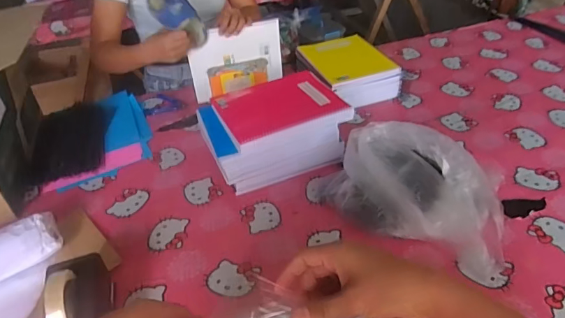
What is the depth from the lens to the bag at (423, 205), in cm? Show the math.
Edges: (322, 179), (503, 256)
Physical span parallel to the image plane ≈ 37.1 cm
Span in pixels = √((503 − 322)² + (256 − 179)²) = 197 px
Focal length ≈ 420 px
Distance = focal length × physical span / span in pixels = 420 × 37.1 / 197 = 79.1 cm
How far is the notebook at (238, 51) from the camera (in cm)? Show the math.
Edges: (189, 68), (281, 50)
Physical span parallel to the image plane ≈ 25.6 cm
Span in pixels = √((281 − 189)² + (68 − 50)²) = 94 px
Distance = focal length × physical span / span in pixels = 420 × 25.6 / 94 = 114.4 cm
